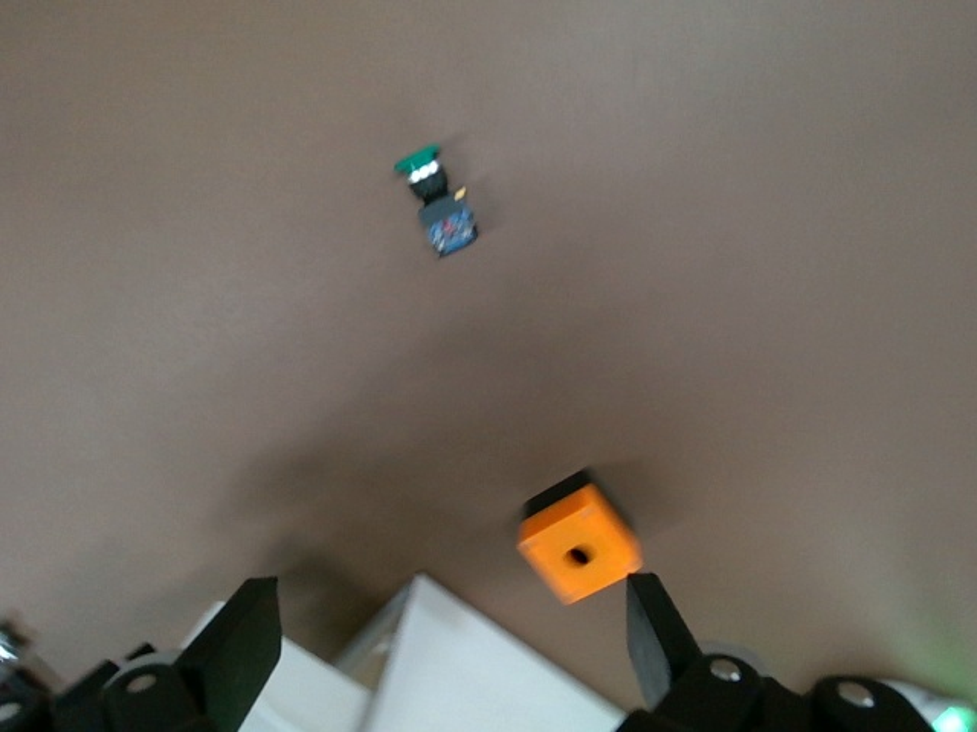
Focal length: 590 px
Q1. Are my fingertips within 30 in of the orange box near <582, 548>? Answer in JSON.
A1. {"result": true}

